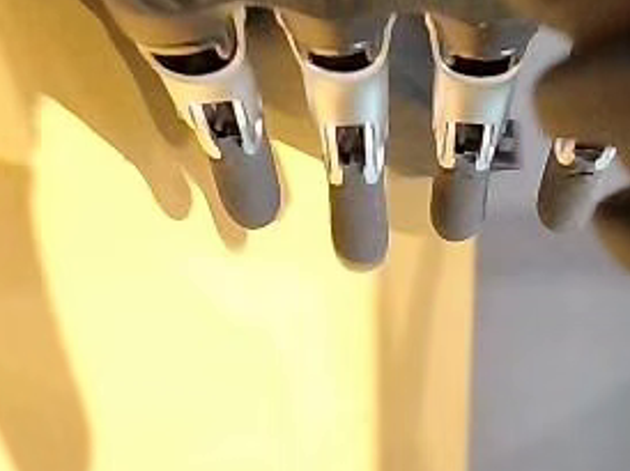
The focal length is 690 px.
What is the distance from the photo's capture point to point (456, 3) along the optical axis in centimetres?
9.7

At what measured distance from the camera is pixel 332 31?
0.117m

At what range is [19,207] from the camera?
11.5 centimetres

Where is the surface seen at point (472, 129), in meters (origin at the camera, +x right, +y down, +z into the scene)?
(0.034, -0.022, 0.151)

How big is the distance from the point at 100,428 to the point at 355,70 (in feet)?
0.255

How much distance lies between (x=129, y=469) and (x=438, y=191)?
3.76 inches

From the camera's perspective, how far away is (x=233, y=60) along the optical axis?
121 mm

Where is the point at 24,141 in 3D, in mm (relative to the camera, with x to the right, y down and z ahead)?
(-42, -13, 116)

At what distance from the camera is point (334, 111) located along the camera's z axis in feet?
0.464

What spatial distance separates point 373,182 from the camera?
158 millimetres

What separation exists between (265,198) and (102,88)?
35 millimetres

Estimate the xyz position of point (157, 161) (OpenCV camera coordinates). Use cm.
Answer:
(-2.9, -1.3, 14.5)

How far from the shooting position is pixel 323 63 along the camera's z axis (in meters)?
0.129

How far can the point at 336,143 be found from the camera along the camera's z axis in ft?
0.489

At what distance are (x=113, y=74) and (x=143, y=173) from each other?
0.018 m

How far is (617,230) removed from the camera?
0.065 metres

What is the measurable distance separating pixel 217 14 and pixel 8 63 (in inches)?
1.24

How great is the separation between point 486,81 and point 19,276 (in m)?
0.088
